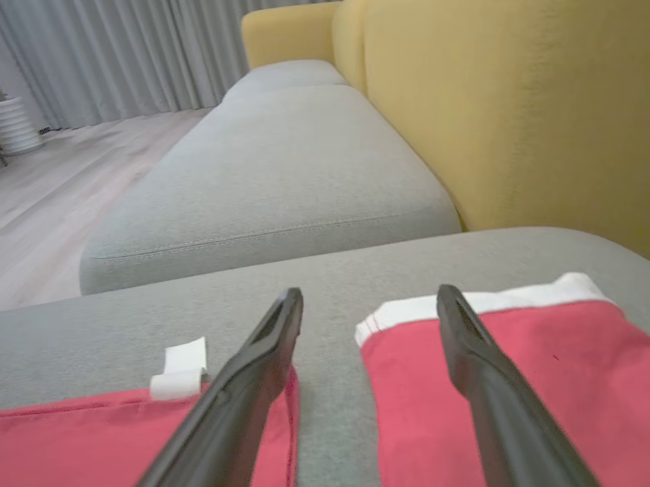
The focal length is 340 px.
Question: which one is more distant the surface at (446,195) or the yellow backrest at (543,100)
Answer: the surface at (446,195)

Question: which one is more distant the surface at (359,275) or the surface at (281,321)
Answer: the surface at (359,275)

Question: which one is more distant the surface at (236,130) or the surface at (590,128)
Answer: the surface at (236,130)

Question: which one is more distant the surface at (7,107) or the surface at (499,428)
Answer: the surface at (7,107)

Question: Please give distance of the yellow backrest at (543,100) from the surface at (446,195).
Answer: 18.0 cm

